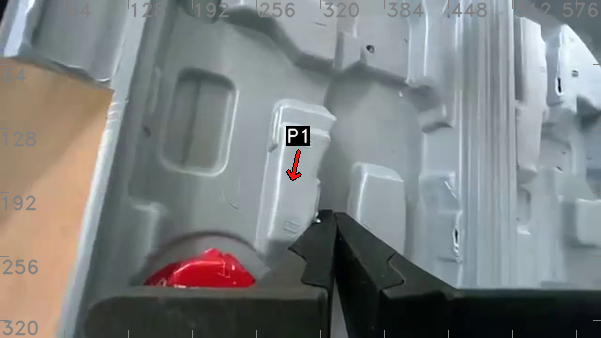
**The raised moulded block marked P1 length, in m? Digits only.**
0.048

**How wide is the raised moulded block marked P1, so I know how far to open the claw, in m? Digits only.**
0.018

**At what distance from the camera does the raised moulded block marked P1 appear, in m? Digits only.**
0.097

